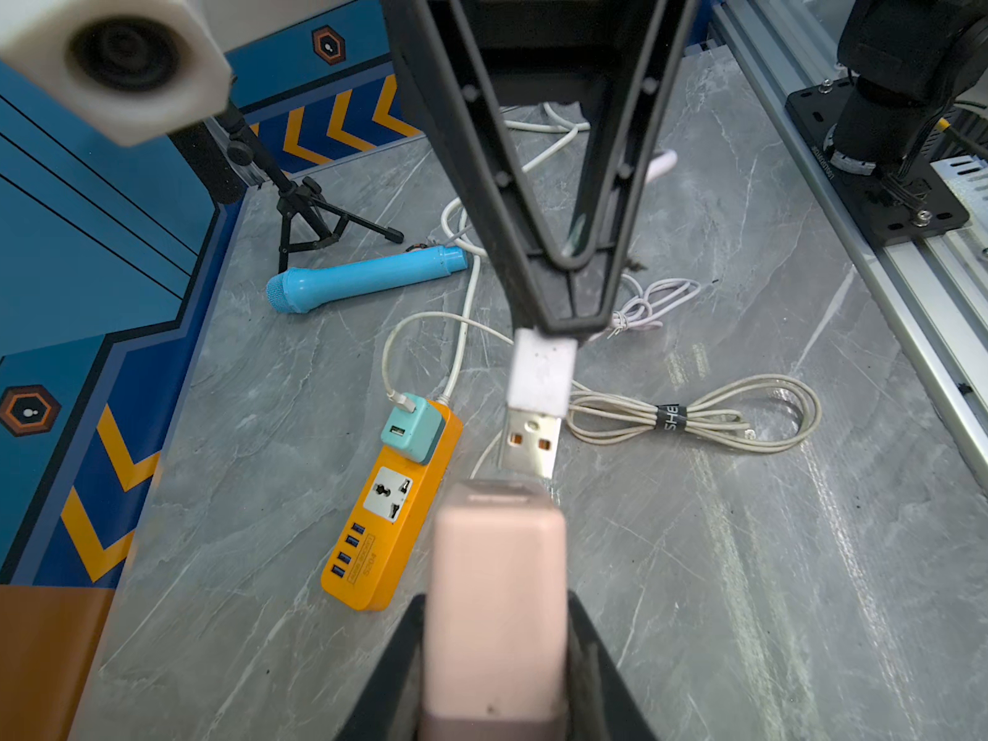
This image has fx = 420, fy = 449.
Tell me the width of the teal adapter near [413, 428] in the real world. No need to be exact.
0.04 m
